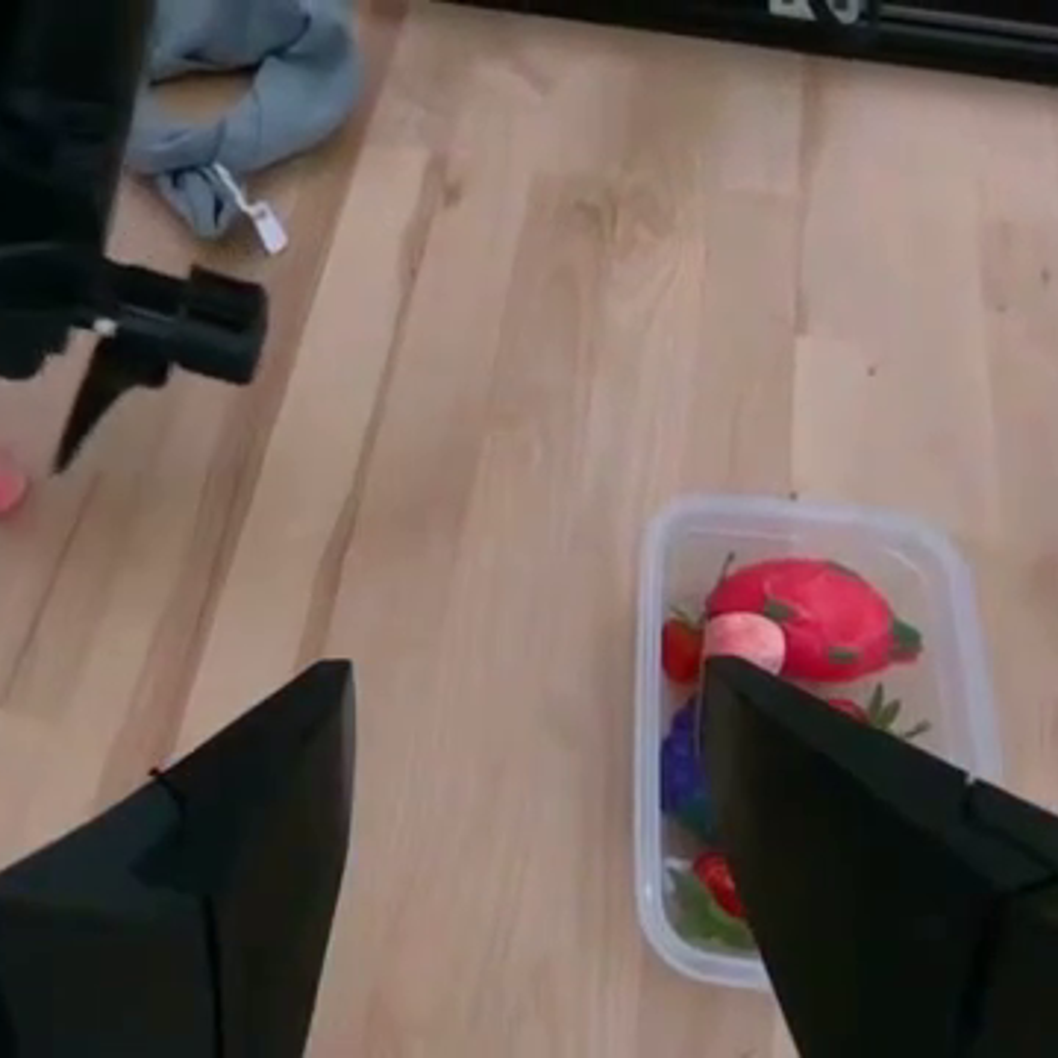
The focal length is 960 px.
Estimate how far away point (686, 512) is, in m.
0.38
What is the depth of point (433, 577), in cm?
40.4
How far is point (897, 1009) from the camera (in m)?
0.07
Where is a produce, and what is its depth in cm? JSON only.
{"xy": [830, 612], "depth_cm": 34.7}
